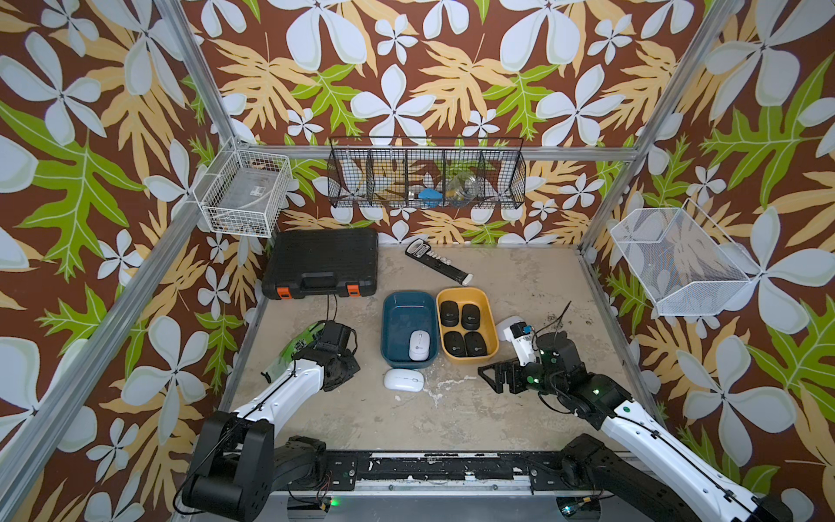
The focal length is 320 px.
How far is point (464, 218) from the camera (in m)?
1.17
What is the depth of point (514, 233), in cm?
122.1
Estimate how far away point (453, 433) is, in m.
0.82
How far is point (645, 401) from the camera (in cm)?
90.2
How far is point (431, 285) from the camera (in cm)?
112.0
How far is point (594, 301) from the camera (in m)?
1.09
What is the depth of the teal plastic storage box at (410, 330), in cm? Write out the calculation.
Physical span ~ 23.0 cm
Endpoints: (410, 291), (410, 368)
Span in the image = 368 - 291 = 77 px
Distance = focal length * physical span / span in the image = 320 * 23.0 / 77 = 95.6 cm
